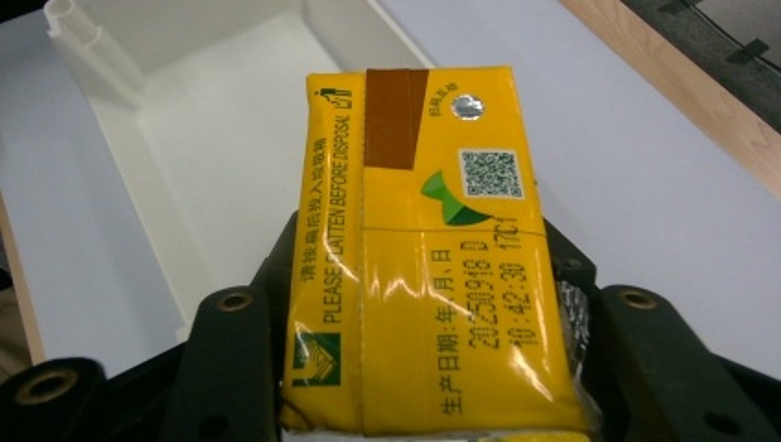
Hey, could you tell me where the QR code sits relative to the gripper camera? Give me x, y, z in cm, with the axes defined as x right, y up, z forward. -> (2.0, 1.1, 8.1)
